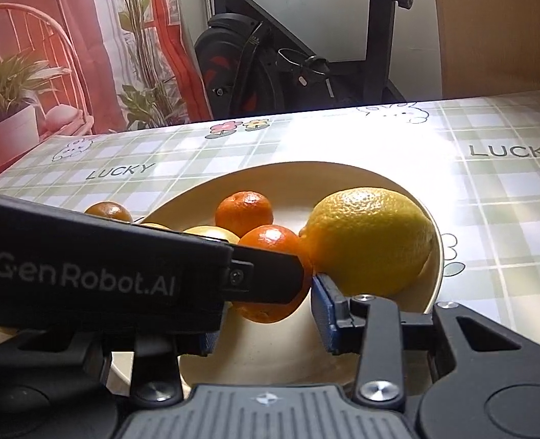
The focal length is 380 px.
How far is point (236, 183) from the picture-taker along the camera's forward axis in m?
0.28

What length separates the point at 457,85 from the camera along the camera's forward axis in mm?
495

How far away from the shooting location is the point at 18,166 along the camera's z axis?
1.746 feet

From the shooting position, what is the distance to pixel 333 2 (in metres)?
1.16

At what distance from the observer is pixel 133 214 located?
32.1 cm

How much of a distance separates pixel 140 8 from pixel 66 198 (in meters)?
0.80

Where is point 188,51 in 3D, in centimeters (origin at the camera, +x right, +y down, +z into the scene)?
(-26.9, -55.0, 115.0)

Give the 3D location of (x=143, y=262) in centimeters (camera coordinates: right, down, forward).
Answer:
(-2.2, 0.8, 6.3)

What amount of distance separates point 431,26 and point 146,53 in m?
0.89

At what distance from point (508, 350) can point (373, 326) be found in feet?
0.10

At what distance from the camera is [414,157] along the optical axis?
0.985 ft

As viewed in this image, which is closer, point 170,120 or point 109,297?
point 109,297

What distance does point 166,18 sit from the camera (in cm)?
104.3

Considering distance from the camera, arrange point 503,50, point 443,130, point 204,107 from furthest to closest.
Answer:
point 204,107 > point 503,50 > point 443,130

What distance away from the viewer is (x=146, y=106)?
1012mm

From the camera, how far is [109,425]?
4.9 centimetres

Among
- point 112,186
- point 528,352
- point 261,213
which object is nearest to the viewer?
point 528,352

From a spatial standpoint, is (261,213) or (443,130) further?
(443,130)

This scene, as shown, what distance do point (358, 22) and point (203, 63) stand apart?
0.57 m

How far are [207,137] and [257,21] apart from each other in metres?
0.81

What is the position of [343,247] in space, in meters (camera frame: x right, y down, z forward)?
(0.029, 0.011, 0.148)

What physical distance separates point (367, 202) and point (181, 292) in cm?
10.4

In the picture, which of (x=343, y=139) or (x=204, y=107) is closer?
(x=343, y=139)
